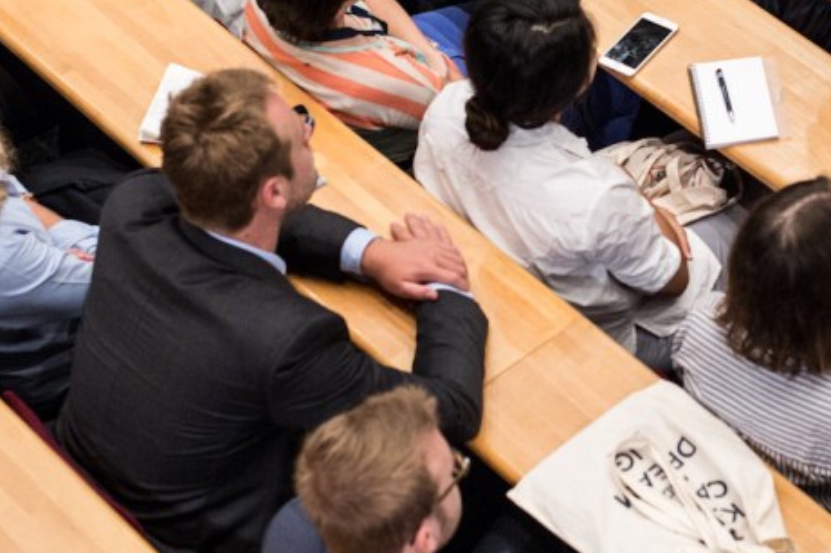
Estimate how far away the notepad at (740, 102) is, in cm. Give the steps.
Edges: (726, 59), (742, 145)
Physical size across the line of sight ≈ 20.3 cm
Size in pixels = sqrt((742 - 726)^2 + (145 - 59)^2) = 87 px
Focal length ≈ 2040 px
Distance = focal length * physical size / size in pixels = 2040 * 20.3 / 87 = 476.0 cm
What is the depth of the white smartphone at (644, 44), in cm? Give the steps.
Edges: (664, 18), (613, 71)
Physical size across the line of sight ≈ 17.5 cm
Size in pixels = sqrt((664 - 613)^2 + (71 - 18)^2) = 74 px
Distance = focal length * physical size / size in pixels = 2040 * 17.5 / 74 = 482.4 cm
